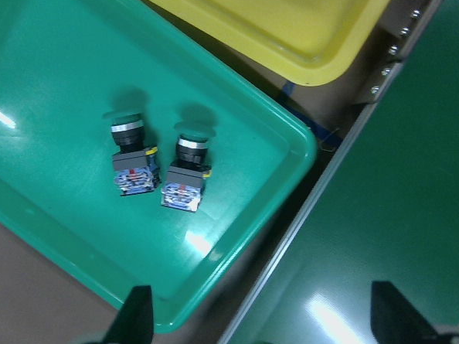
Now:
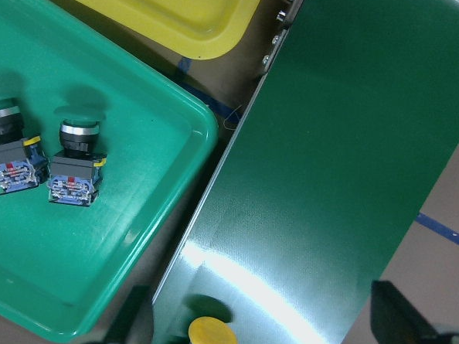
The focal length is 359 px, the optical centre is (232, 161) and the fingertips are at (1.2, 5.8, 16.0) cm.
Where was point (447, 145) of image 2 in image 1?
out of view
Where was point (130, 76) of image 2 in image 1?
[239, 98]
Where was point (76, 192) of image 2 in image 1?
[185, 199]
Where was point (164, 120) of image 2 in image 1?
[264, 139]
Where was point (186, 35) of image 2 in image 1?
[295, 63]
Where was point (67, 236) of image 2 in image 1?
[168, 237]
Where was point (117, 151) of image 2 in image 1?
[220, 164]
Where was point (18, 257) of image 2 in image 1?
[125, 251]
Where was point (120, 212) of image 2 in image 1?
[216, 220]
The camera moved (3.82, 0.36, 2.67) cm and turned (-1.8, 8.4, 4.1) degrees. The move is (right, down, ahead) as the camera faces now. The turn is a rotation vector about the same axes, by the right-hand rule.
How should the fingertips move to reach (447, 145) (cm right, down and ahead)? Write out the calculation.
In image 1: out of view, so can't triangulate
Depth ≈ 26.0 cm
Right of the camera = (x - centre x) * depth / focal length = (447 - 232) * 26.0 / 359 = 15.6 cm
Down from the camera = (y - centre y) * depth / focal length = (145 - 161) * 26.0 / 359 = -1.2 cm
From the fingertips = (right, down, depth) - fingertips = (15.6, -1.2, 26.0) - (1.2, 5.8, 16.0) = (14.4, -7.0, 10.0) cm
Between the fingers? no
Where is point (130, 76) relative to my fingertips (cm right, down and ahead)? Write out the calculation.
In image 1: (239, 98)
Lens distortion: small
Corrected for the turn = (239, 98) rotated by (1.8, -8.4, -4.1) degrees = (181, 87)
Disparity in x = 181 - 130 = 51 px
Pixels from centre = 181 - 232 = -51 px
Depth = (focal length * move right - pixels from centre * move ahead) / disparity = (359 * 3.82 - (-51) * 2.67) / 51 = (1371.38 - (-136.17)) / 51 = 1507.55 / 51 = 29.6 cm
Right of the camera = (x - centre x) * depth / focal length = (130 - 232) * 29.6 / 359 = -8.4 cm
Down from the camera = (y - centre y) * depth / focal length = (76 - 161) * 29.6 / 359 = -7.0 cm
From the fingertips = (right, down, depth) - fingertips = (-8.4, -7.0, 29.6) - (1.2, 5.8, 16.0) = (-9.6, -12.8, 13.6) cm
Between the fingers? no
